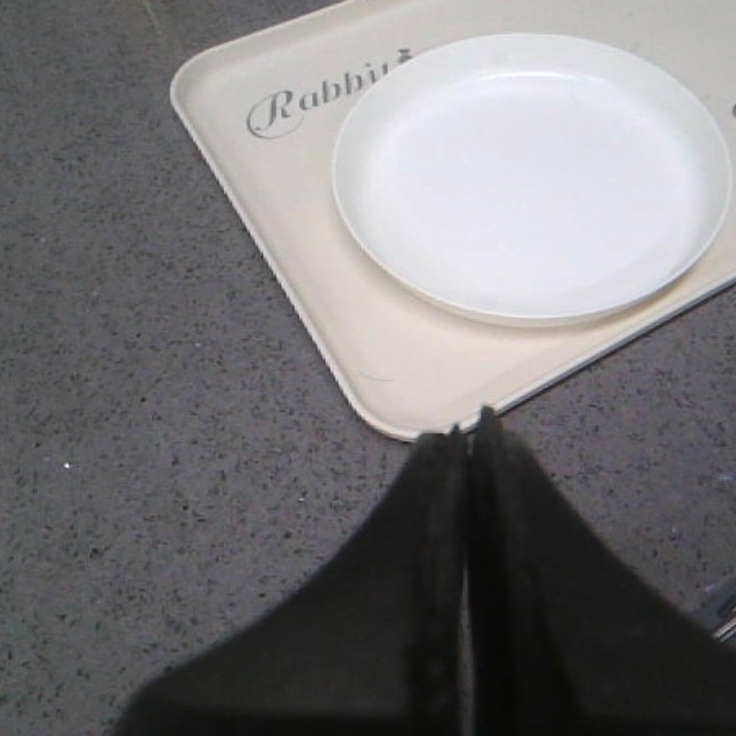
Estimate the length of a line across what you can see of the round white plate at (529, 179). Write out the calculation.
Real size ≈ 18.1 cm
Edges: (334, 179), (730, 179)
Size in the image = 730 - 334 = 396 px
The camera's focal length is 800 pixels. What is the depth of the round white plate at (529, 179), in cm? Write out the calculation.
Distance from the camera = focal length * real size / size in the image = 800 * 18.1 / 396 = 36.6 cm
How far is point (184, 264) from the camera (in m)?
0.365
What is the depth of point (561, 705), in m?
0.062
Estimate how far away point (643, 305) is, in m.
0.344
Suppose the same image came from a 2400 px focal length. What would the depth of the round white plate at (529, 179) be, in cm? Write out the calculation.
Distance from the camera = focal length * real size / size in the image = 2400 * 18.1 / 396 = 109.7 cm
